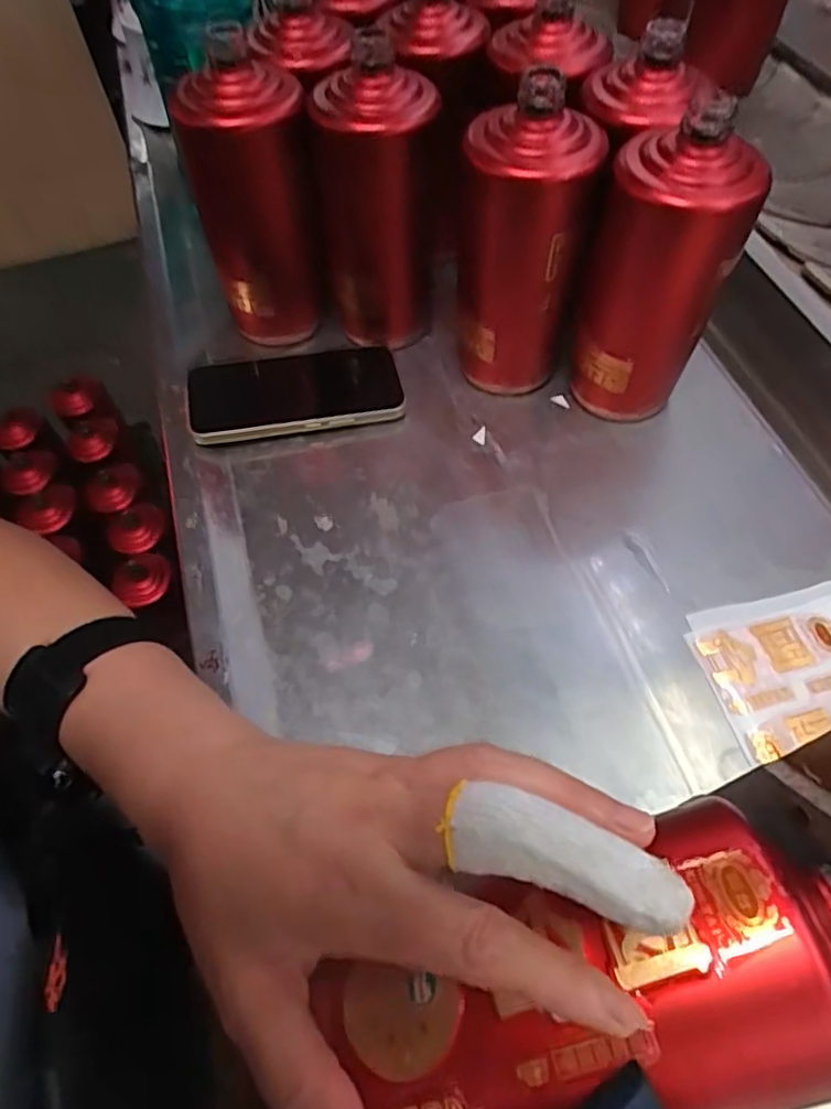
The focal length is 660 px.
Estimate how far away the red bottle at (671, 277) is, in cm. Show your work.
Endpoints: (728, 94), (586, 410)
Real size ≈ 21.9 cm
Size in the image = √((728 - 586)² + (410 - 94)²) = 346 px
Distance from the camera = focal length · real size / size in the image = 660 · 21.9 / 346 = 41.8 cm
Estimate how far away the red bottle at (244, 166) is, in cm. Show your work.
Endpoints: (214, 25), (293, 345)
Real size ≈ 23.3 cm
Size in the image = √((293 - 214)² + (345 - 25)²) = 330 px
Distance from the camera = focal length · real size / size in the image = 660 · 23.3 / 330 = 46.6 cm
